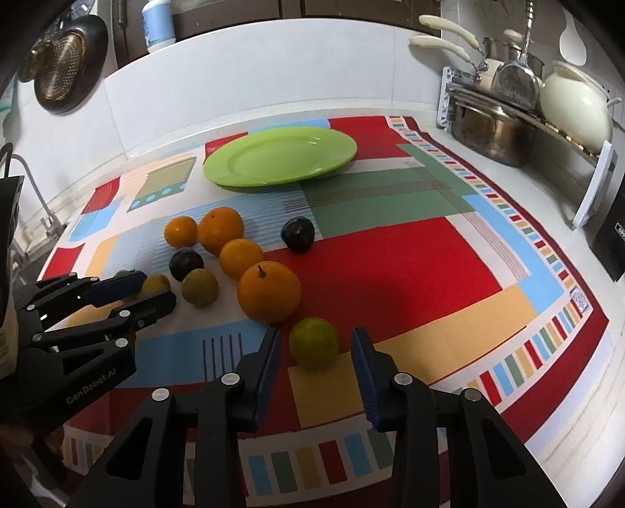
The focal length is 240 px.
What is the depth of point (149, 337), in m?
0.148
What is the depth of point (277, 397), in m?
0.123
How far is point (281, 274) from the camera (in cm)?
14.1
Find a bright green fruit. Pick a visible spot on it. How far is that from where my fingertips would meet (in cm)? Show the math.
Where the fingertips would meet: at (318, 335), depth ≈ 12.9 cm
Bright green fruit: at (313, 344), depth ≈ 12.3 cm
Ahead = object depth - fingertip depth = 12.3 - 12.9 = -0.6 cm
Right of the fingertips ≈ -0.3 cm
Down from the fingertips ≈ 0.3 cm
Straight-line distance = sqrt(ahead^2 + right^2 + down^2) = sqrt((-0.6)^2 + (-0.3)^2 + 0.3^2) = 0.7 cm
